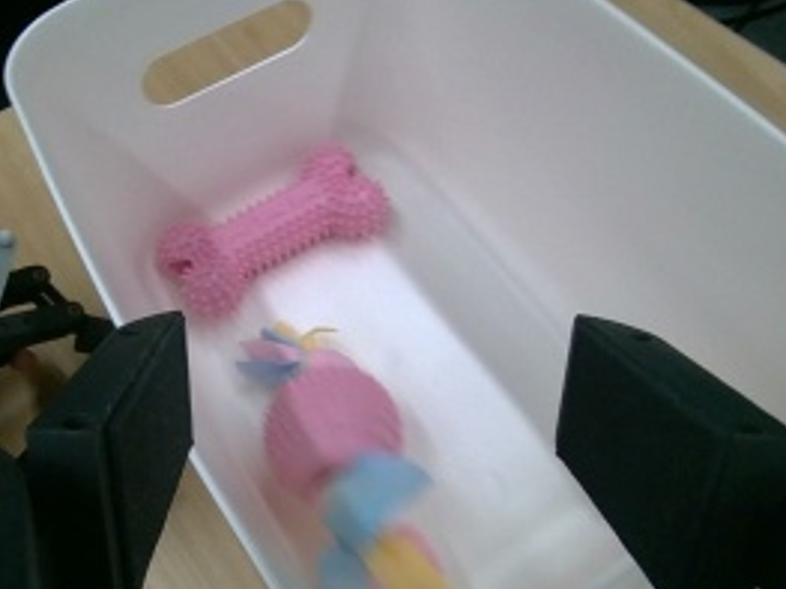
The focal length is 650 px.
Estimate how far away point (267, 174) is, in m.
0.351
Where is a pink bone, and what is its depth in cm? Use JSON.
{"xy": [273, 231], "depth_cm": 32.4}
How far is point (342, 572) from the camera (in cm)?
26.4
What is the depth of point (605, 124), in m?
0.234
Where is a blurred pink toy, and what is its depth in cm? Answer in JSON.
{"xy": [339, 458], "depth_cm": 25.0}
